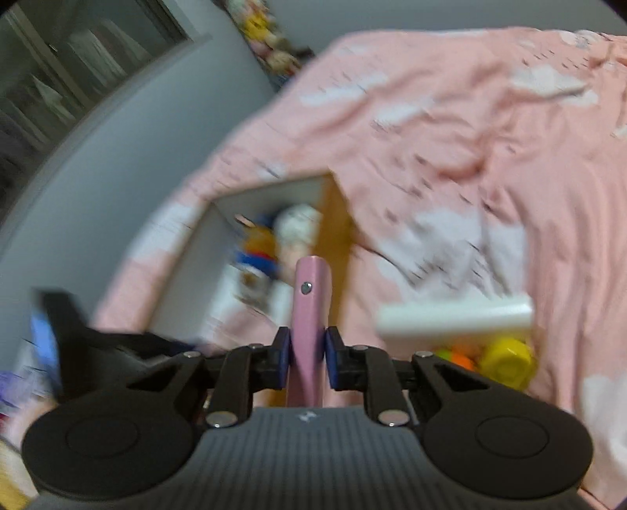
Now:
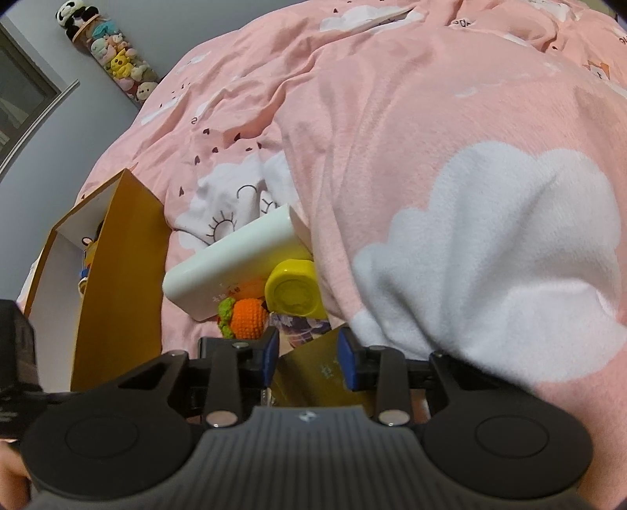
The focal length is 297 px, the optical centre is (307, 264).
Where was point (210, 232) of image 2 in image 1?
[417, 272]
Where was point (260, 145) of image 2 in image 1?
[487, 208]
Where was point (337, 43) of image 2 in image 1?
[535, 108]
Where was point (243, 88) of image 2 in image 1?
[446, 119]
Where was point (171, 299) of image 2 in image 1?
[382, 335]
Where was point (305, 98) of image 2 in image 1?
[551, 194]
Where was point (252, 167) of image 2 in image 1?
[472, 224]
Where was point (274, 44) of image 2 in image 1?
[471, 79]
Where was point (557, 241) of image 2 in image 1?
out of view
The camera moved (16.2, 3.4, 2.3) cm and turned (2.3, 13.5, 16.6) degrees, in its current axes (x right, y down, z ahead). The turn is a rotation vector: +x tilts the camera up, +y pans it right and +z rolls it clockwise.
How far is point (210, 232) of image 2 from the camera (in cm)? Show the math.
In image 1: (417, 272)
Lens distortion: too large to triangulate
Depth: about 33.1 cm
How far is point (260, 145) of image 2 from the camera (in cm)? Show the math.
In image 1: (487, 208)
Lens distortion: too large to triangulate
Depth: about 31.3 cm
